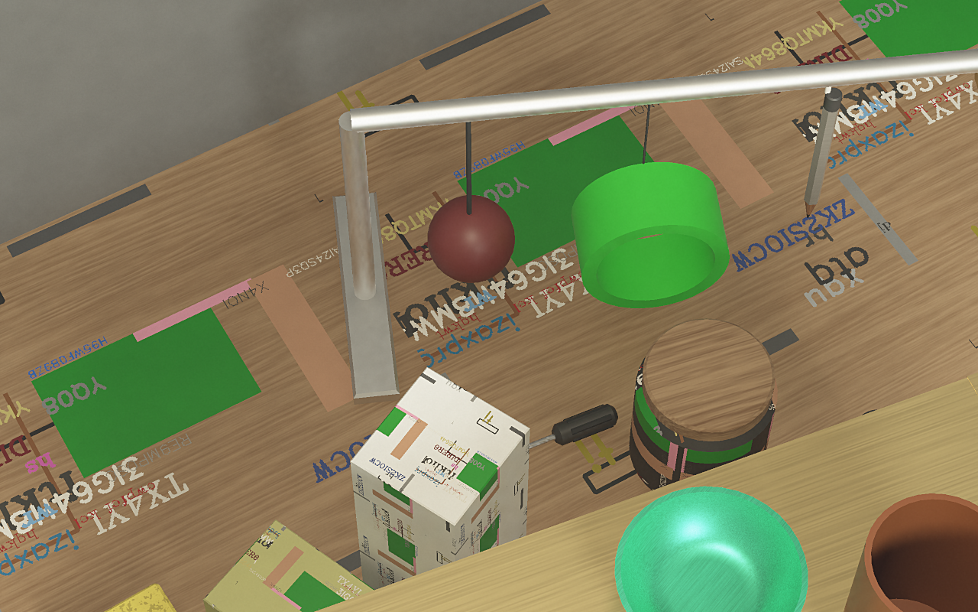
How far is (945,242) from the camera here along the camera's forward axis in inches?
60.71

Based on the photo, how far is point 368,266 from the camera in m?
1.47

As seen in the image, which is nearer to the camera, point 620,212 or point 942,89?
point 620,212

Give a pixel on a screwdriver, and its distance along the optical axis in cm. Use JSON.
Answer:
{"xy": [581, 425], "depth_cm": 144.8}

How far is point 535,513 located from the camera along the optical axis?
56.35 inches

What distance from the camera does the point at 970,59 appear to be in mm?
1366

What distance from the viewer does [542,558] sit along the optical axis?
1139mm

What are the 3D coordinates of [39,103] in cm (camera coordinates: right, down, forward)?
(-28.7, -12.9, 144.9)

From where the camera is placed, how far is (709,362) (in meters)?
1.38

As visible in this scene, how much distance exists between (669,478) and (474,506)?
0.21 metres

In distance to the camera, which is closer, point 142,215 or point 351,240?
point 351,240

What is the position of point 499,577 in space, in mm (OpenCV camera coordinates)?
(5, 135, 1133)

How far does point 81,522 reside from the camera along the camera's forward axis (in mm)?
1427

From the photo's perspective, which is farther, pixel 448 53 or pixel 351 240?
pixel 448 53

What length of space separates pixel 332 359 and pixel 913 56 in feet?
1.39

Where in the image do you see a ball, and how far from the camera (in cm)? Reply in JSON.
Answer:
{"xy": [471, 239], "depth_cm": 143.9}

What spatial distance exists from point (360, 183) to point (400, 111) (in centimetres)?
6.7

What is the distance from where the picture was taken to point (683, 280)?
1.47 m

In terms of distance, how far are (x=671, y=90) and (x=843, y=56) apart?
0.31 meters
